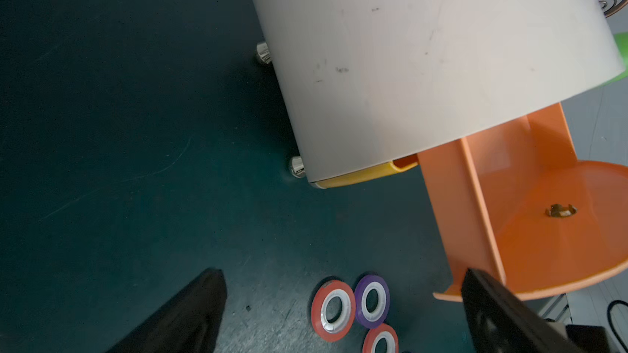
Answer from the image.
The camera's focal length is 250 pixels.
Q: Report the horizontal and vertical correction that brings the gripper in line with the red tape roll at (330,330). Roughly is fine.
A: 16 millimeters left, 196 millimeters down
